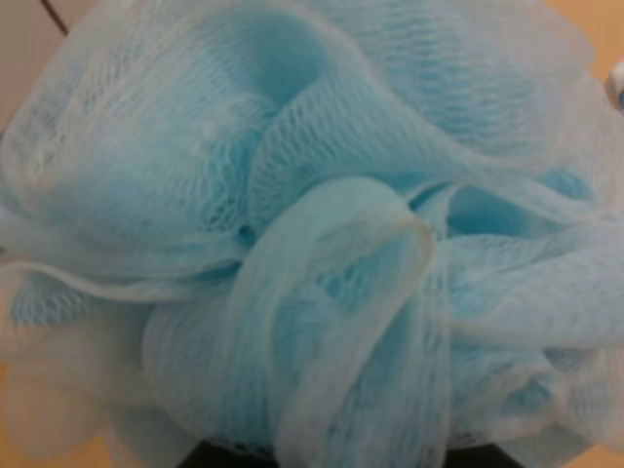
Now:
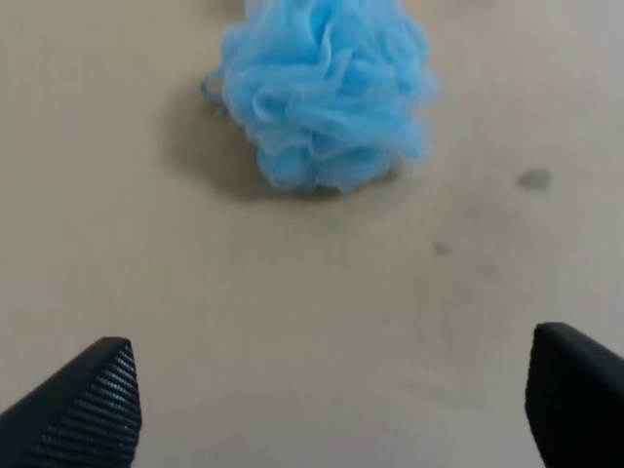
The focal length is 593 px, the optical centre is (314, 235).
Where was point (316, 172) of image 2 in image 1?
out of view
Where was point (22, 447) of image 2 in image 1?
on the gripper
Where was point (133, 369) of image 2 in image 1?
on the gripper
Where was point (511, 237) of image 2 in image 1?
out of view
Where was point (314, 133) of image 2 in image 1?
out of view
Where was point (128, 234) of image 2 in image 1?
out of view
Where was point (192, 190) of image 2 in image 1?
out of view
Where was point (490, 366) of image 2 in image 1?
out of view
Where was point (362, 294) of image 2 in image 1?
out of view
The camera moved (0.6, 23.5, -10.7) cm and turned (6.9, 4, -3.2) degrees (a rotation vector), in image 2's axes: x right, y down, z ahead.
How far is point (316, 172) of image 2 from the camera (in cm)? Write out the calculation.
In image 1: out of view, so can't triangulate
Depth by eye ~ 39.2 cm
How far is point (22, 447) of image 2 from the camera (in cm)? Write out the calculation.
In image 1: it moves with the camera, so can't triangulate
Depth by eye ~ 7.8 cm
